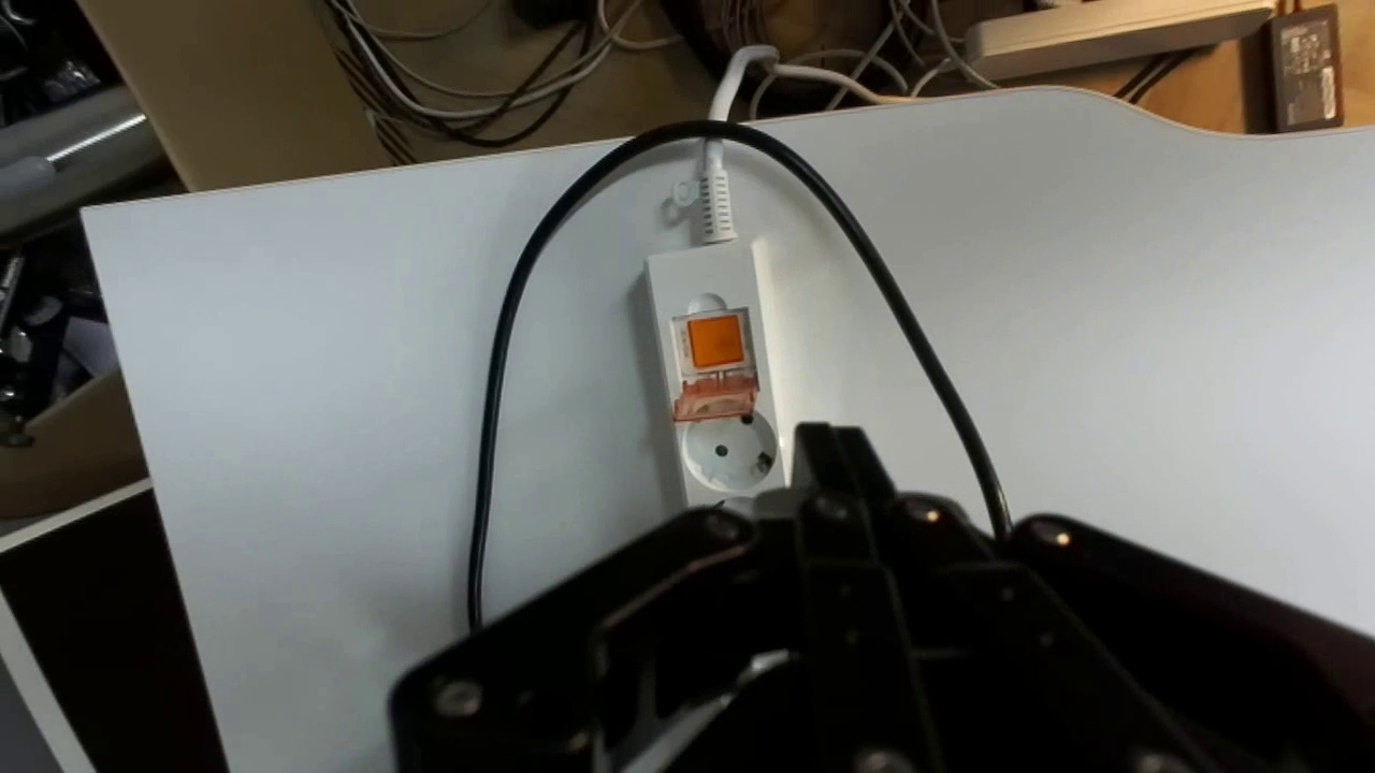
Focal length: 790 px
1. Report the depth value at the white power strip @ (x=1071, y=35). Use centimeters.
Estimated at 89 cm.
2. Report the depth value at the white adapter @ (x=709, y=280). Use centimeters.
Estimated at 32 cm.
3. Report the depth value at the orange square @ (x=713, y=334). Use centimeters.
Estimated at 32 cm.
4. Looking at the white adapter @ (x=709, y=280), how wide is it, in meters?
0.04 m wide.
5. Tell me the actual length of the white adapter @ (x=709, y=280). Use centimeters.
Looks like 11 cm.
